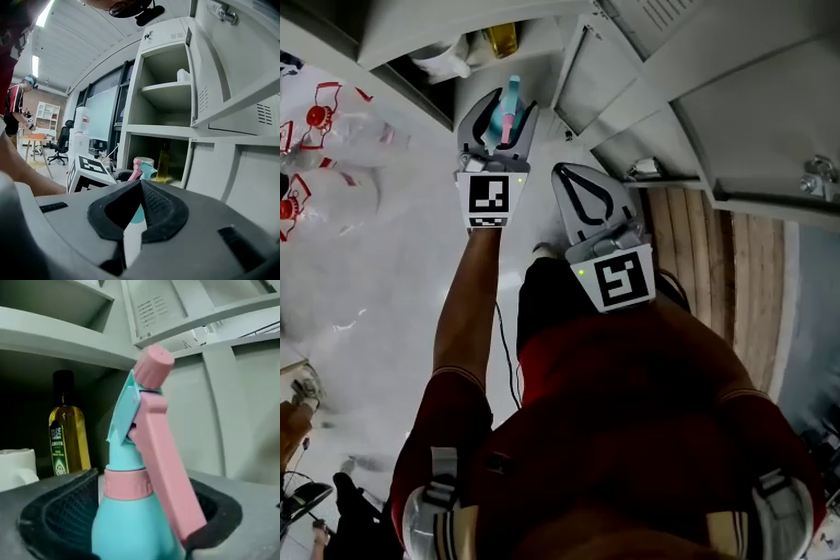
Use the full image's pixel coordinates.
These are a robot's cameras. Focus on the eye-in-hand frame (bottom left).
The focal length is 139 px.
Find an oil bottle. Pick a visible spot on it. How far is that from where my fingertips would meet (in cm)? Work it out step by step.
Where the fingertips would meet: at (135, 465), depth ≈ 11.0 cm
Oil bottle: at (67, 435), depth ≈ 18.4 cm
Ahead = object depth − fingertip depth = 18.4 − 11.0 = 7.4 cm
Right of the fingertips ≈ -8.9 cm
Down from the fingertips ≈ -0.7 cm
Straight-line distance = √(ahead² + right² + down²) = √(7.4² + (-8.9)² + (-0.7)²) = 11.6 cm
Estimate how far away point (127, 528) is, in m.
0.060
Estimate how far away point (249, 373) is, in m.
0.163
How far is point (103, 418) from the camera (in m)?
0.327
